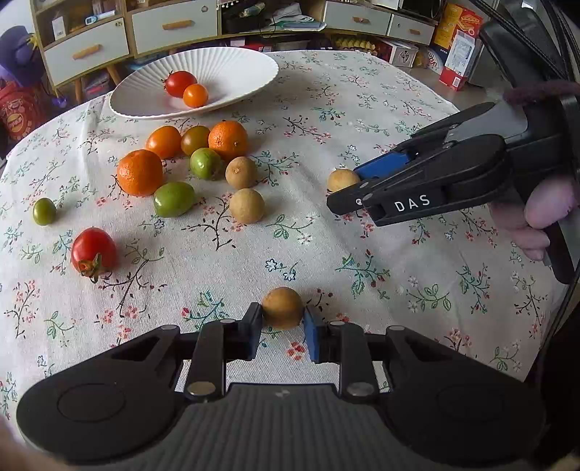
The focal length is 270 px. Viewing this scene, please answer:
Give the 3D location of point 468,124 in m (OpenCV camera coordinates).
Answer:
(0.125, -0.082, 0.134)

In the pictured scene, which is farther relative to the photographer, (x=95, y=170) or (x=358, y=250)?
(x=95, y=170)

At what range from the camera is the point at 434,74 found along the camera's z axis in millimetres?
1477

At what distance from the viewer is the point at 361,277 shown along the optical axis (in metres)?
0.187

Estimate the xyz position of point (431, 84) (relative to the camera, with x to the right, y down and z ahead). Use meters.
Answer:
(0.981, -1.072, 1.331)

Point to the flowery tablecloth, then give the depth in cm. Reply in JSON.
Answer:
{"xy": [363, 109], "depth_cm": 32.1}

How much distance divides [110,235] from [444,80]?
212.2 centimetres

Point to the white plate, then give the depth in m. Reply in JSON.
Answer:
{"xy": [236, 69], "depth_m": 0.311}

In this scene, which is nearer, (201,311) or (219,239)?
(201,311)

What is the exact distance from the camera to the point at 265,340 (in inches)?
6.28

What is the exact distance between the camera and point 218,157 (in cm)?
21.9

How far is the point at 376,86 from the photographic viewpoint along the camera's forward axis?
14.67 inches

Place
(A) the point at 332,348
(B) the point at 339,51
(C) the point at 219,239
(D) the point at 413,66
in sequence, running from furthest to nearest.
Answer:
(D) the point at 413,66 → (B) the point at 339,51 → (C) the point at 219,239 → (A) the point at 332,348

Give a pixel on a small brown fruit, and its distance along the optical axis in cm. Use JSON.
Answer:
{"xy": [282, 307], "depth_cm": 14.6}

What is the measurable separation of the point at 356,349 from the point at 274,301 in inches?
2.84

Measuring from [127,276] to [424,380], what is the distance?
0.193 meters

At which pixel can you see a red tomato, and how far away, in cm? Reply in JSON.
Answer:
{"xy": [93, 251], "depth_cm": 15.5}

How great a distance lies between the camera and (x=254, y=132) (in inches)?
10.43

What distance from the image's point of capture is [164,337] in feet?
0.284

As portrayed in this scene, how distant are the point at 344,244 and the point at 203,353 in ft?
0.482

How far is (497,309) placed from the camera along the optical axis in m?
0.176
